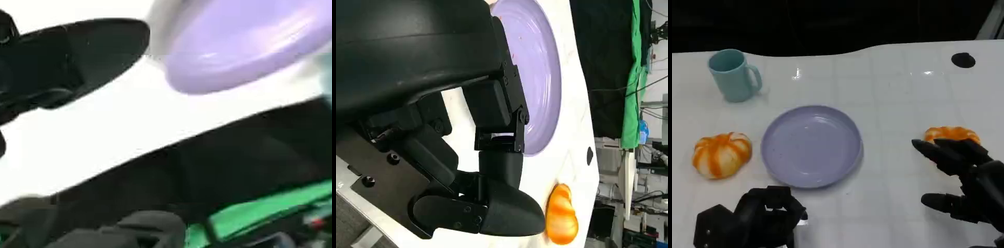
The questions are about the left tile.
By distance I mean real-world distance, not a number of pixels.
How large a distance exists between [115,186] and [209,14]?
0.657 metres

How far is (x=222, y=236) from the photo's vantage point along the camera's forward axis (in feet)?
3.644

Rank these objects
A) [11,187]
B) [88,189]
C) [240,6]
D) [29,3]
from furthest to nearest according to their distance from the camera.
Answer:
[88,189]
[11,187]
[240,6]
[29,3]

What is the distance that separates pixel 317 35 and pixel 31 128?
0.256 metres

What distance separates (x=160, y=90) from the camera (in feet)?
1.426

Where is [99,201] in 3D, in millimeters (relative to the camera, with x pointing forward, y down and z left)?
(921, 159, 136)

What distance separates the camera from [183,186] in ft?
3.136

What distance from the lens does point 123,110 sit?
444mm

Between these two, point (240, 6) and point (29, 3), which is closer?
point (29, 3)

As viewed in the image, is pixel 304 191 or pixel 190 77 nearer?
pixel 190 77

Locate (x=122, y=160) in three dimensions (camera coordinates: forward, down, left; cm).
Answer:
(59.6, 4.8, 5.7)

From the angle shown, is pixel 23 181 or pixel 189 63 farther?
pixel 23 181

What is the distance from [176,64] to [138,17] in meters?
0.058

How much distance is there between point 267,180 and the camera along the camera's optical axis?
3.148 ft

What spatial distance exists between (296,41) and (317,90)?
26.6 centimetres

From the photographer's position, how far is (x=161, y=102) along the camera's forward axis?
0.465m

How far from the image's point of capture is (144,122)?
500 mm

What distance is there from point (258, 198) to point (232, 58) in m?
0.595

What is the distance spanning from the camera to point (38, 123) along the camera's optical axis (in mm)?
392

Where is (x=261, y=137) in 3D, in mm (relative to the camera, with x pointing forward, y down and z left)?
(987, 30, -193)

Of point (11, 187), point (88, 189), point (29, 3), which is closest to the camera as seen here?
point (29, 3)

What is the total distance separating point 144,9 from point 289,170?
0.738 meters

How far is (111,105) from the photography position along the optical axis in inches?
16.70
